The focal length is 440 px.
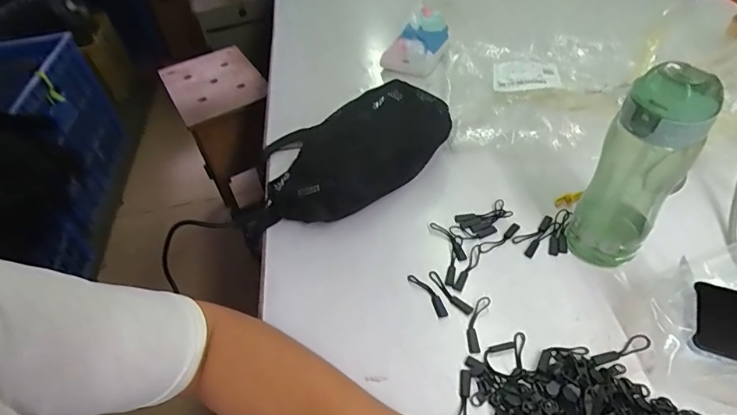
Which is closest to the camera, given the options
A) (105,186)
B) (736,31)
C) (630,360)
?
(630,360)

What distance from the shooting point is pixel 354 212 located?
1.740ft

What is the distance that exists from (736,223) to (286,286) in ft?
1.618

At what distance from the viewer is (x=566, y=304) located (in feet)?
1.460

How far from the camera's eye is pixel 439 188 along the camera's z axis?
554mm

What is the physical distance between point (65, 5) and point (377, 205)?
1.958 meters

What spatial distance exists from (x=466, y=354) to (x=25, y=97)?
1.727 m

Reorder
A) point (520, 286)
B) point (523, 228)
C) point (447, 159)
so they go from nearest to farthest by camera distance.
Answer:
point (520, 286), point (523, 228), point (447, 159)

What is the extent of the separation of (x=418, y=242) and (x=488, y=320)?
11.8cm

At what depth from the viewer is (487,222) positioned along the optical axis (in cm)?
52.3

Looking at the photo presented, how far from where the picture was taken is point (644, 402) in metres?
0.370

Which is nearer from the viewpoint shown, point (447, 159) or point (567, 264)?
point (567, 264)

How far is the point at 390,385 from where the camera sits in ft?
1.324

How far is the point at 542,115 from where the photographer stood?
0.609 m

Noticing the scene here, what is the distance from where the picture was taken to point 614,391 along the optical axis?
0.375 meters

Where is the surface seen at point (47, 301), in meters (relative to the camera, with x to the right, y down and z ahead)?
(-0.193, 0.056, 0.264)

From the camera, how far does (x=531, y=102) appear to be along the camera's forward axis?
629 millimetres

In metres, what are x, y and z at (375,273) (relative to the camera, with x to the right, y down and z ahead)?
(0.007, 0.073, 0.487)

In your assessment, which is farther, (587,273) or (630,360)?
(587,273)

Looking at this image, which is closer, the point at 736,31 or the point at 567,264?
the point at 567,264

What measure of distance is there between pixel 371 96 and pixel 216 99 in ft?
2.528

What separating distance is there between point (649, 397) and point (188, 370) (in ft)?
1.257

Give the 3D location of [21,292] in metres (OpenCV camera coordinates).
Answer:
(-0.198, 0.049, 0.251)
